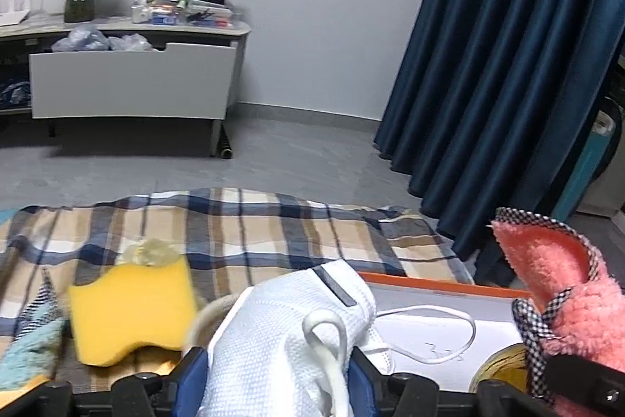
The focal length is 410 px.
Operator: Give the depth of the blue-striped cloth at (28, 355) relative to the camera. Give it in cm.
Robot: The camera is 24 cm from the blue-striped cloth at (28, 355).
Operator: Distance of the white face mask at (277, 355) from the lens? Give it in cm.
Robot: Depth: 12 cm.
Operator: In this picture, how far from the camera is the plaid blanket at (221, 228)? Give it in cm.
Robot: Estimated at 43 cm.
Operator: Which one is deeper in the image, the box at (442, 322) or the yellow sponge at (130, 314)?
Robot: It's the box.
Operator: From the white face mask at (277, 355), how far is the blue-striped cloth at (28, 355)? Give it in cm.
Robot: The distance is about 21 cm.
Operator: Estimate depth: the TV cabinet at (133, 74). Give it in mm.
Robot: Somewhere near 947 mm.
